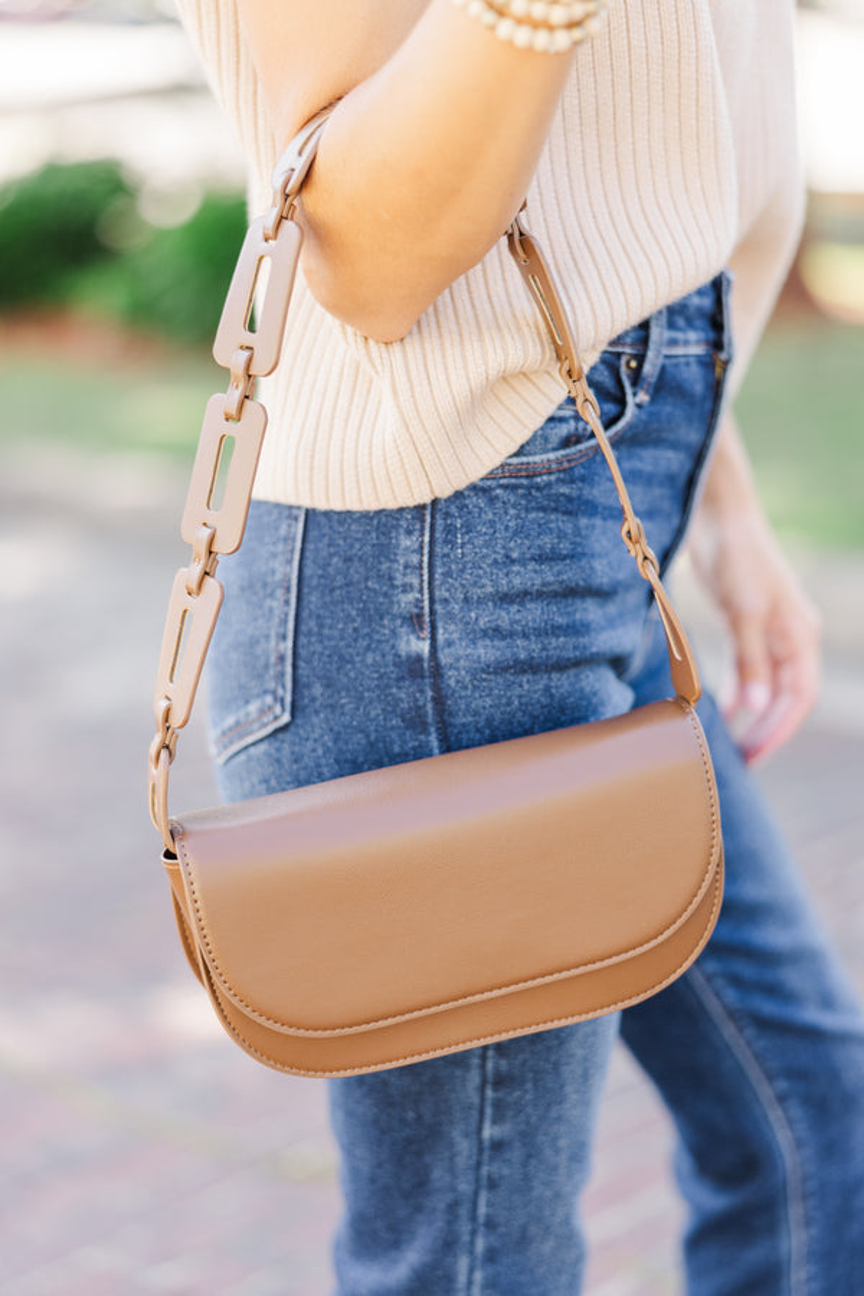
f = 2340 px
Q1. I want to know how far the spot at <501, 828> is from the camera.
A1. 42.5 in

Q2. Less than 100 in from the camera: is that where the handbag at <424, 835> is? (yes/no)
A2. yes

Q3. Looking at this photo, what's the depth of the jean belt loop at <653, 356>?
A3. 44.1 in

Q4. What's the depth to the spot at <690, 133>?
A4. 43.5 in

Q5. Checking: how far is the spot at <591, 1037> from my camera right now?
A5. 45.2 in

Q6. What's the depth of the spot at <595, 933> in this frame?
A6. 43.0 in

